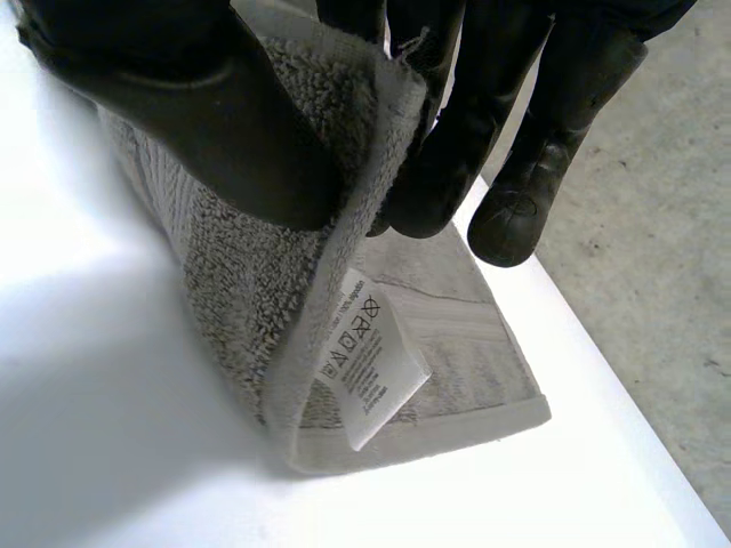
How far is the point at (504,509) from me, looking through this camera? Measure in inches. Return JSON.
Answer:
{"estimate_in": 9.8}
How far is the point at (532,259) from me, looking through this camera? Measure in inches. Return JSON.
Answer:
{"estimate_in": 25.9}
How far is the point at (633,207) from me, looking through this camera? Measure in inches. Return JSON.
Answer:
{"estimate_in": 24.1}
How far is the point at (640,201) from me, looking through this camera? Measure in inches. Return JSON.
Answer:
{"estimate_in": 23.8}
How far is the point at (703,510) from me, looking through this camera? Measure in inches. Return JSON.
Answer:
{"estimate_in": 22.0}
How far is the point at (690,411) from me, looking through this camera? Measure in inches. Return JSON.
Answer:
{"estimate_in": 23.1}
